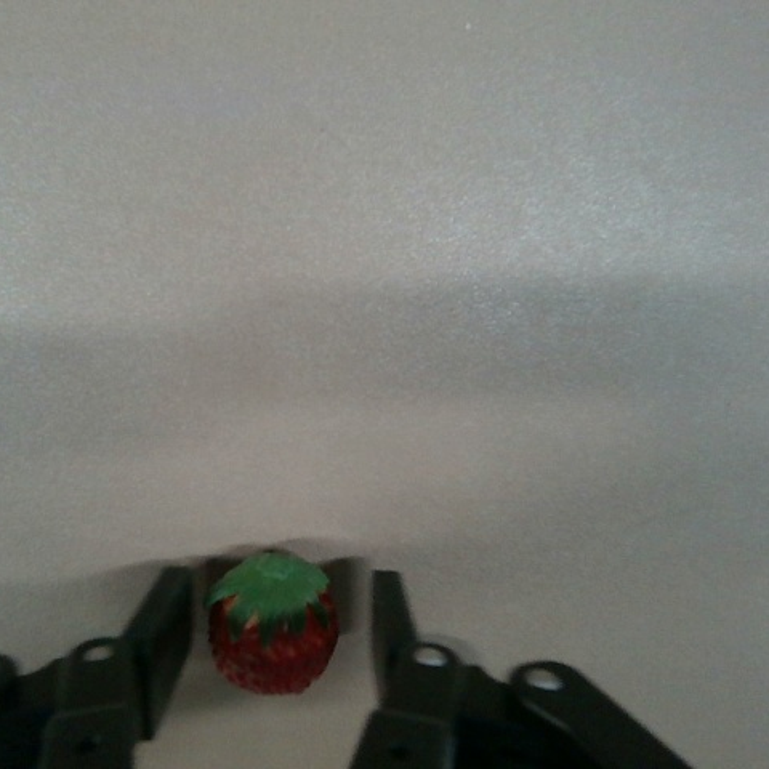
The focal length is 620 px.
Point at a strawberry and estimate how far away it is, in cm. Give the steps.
Position in the image: (273, 636)
Opposite edges: (273, 553), (273, 692)
Apparent span = 692 − 553 = 139 px
Real span ≈ 3.1 cm
Distance = focal length × real span / apparent span = 620 × 3.1 / 139 = 13.8 cm
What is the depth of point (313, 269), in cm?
15.1
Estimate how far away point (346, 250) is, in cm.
15.1
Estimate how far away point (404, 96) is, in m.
0.148
